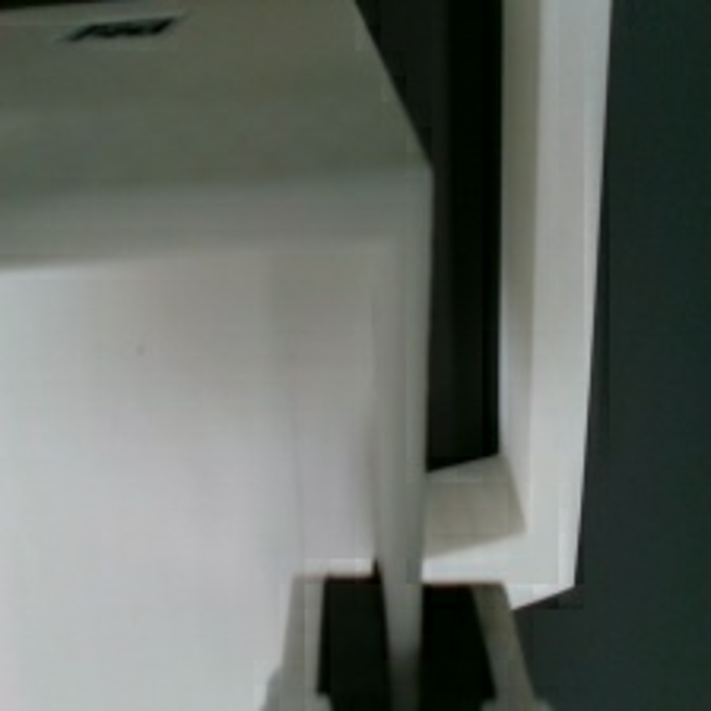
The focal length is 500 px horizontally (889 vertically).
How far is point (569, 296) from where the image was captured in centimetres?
16.1

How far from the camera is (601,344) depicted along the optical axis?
0.202m

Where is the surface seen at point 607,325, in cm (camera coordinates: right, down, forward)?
(9.8, -0.5, 20.0)

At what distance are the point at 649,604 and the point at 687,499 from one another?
0.034 m

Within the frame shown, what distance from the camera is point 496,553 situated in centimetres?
18.4

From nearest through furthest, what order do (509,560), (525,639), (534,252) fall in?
(534,252) → (509,560) → (525,639)

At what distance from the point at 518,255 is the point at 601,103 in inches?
1.44

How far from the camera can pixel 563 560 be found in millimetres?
187

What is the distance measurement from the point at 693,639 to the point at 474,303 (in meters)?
0.163

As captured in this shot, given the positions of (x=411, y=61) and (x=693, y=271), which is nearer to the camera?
(x=411, y=61)

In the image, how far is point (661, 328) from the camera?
0.203 metres

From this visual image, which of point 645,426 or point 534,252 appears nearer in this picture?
point 534,252

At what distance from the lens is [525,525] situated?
0.183 meters

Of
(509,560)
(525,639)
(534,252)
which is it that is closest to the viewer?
(534,252)

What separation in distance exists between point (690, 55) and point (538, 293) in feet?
0.259

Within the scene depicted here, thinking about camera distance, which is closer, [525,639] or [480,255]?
[480,255]

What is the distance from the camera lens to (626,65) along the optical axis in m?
0.176

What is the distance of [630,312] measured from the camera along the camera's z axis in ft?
0.654

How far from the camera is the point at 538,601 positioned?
231 mm

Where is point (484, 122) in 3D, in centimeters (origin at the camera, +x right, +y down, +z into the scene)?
(4.3, -4.5, 17.5)

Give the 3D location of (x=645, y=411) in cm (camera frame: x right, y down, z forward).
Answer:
(12.0, 1.4, 21.2)

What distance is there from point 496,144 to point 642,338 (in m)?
0.080

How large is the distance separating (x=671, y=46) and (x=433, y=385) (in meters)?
0.107
